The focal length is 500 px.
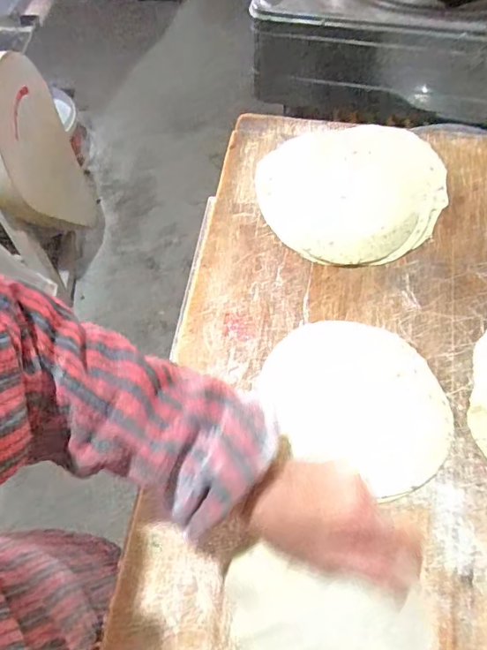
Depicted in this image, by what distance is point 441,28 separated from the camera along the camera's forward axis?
0.870 meters

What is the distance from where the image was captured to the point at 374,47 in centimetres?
92.9

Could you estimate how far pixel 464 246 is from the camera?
512 mm

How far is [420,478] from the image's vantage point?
417 mm

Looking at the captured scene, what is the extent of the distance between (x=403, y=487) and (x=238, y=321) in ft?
0.685

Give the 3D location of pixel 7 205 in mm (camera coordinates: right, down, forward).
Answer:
(-520, -263, 1094)

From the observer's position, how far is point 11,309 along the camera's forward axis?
273 millimetres

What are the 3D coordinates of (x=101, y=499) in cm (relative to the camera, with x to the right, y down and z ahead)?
(-36.5, 44.9, 128.0)

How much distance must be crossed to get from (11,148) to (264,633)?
1055 mm

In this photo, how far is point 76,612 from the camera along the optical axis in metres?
0.381

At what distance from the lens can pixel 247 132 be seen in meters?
0.586

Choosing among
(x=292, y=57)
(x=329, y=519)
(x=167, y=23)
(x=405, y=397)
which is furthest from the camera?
(x=167, y=23)

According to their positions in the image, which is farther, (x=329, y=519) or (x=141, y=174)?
(x=141, y=174)

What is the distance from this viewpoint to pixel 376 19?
887 mm

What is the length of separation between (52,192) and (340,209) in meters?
0.926

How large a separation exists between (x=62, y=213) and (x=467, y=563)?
3.860 feet

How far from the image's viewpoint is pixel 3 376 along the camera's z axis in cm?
24.5

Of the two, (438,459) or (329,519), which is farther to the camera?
(438,459)

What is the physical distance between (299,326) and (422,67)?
0.728m

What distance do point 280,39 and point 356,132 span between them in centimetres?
50.3

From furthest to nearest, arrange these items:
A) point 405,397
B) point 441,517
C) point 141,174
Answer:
1. point 141,174
2. point 405,397
3. point 441,517

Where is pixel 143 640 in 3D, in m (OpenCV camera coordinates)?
(-0.075, 0.237, 0.373)
